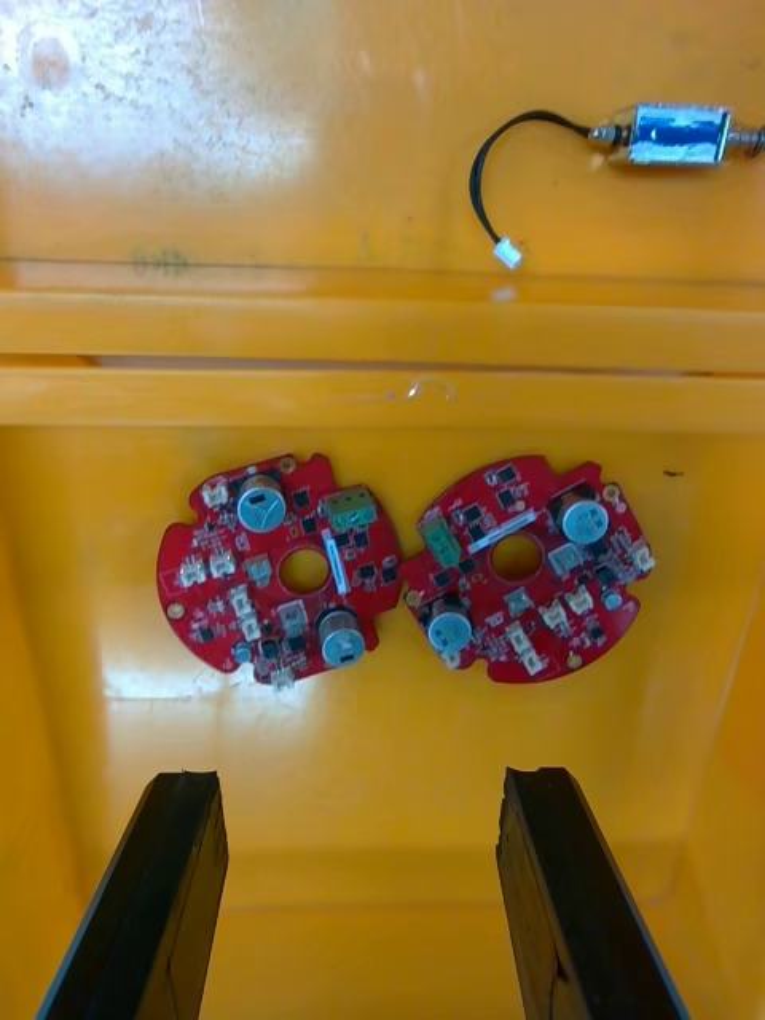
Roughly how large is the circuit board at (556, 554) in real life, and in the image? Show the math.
Real span ~ 9.0 cm
Edges: (420, 626), (633, 515)
Span in pixels = sqrt((633 - 420)**2 + (626 - 515)**2) = 240 px
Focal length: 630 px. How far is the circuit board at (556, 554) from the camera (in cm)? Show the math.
Depth = focal length * real span / span in pixels = 630 * 9.0 / 240 = 23.6 cm
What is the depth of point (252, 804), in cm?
29.2
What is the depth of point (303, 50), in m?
0.185
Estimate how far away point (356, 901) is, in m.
0.317
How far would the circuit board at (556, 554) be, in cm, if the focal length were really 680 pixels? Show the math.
Depth = focal length * real span / span in pixels = 680 * 9.0 / 240 = 25.5 cm
